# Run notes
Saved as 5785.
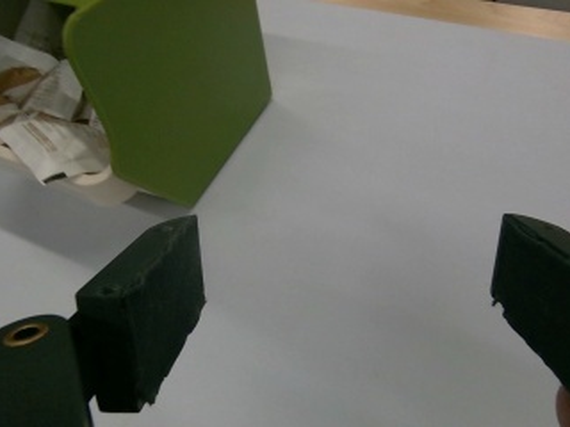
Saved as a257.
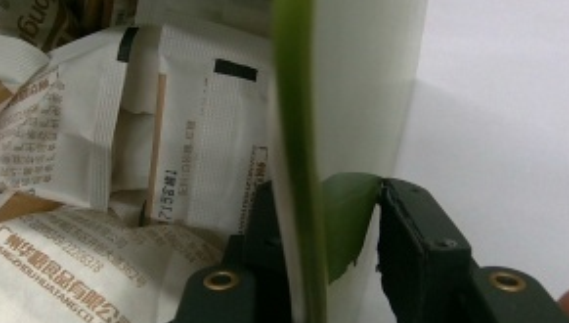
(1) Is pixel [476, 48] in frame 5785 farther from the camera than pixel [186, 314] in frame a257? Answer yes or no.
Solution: yes
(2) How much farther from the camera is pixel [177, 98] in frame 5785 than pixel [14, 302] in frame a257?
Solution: 14.1 cm
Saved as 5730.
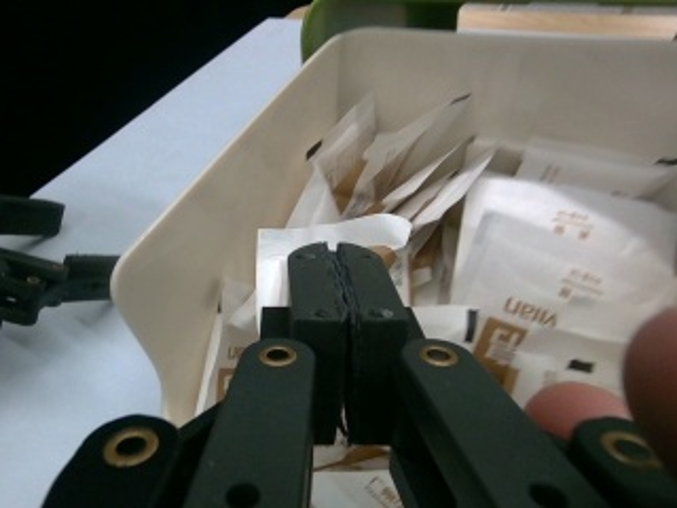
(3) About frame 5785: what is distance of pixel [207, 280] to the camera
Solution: approximately 22.3 cm
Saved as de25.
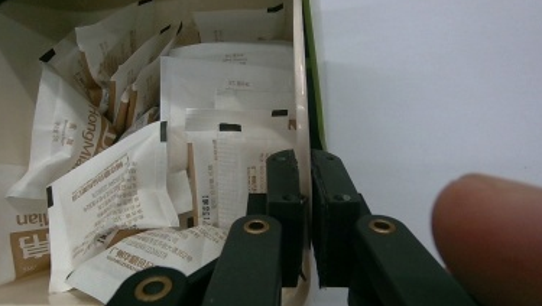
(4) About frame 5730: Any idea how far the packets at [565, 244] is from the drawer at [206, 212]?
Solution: approximately 10.5 cm
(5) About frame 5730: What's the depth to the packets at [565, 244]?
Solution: approximately 14.1 cm
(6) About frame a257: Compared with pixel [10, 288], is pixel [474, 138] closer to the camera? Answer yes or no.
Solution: no
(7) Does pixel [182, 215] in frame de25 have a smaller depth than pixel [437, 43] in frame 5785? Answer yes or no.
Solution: yes
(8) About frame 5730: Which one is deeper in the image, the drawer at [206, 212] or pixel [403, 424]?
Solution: the drawer at [206, 212]
